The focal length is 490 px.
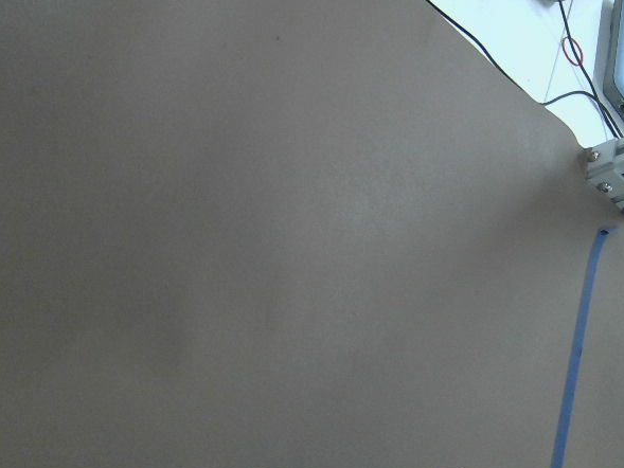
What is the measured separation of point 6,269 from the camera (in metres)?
0.192

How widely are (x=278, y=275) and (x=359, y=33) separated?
0.171 meters

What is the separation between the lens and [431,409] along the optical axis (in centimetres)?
26.7

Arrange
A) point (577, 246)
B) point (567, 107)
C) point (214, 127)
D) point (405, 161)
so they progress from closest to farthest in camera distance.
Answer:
point (214, 127) → point (405, 161) → point (577, 246) → point (567, 107)

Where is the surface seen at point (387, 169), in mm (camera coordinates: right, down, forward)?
(45, -39, 295)

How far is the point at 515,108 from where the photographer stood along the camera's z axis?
0.369 m

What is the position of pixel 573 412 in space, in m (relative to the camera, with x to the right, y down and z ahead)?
(0.172, 0.117, 0.320)

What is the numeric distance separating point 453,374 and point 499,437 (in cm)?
4.8

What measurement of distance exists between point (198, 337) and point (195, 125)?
10.3cm

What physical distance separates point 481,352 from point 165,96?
0.227 meters

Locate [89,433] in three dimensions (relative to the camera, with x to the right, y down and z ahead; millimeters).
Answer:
(-85, 77, 191)

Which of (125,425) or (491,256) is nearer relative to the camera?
(125,425)

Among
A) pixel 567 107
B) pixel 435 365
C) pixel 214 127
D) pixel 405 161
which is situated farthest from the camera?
pixel 567 107

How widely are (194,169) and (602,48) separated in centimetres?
67.7

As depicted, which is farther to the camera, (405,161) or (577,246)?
(577,246)

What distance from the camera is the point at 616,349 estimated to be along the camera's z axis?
0.357 metres

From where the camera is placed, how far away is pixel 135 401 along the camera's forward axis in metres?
0.201

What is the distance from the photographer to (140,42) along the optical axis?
24.1 centimetres

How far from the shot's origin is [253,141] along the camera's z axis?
0.257 metres

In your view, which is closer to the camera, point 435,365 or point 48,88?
point 48,88

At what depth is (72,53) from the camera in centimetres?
22.4

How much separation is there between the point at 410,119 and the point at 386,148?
0.033m

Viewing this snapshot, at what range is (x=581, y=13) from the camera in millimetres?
675
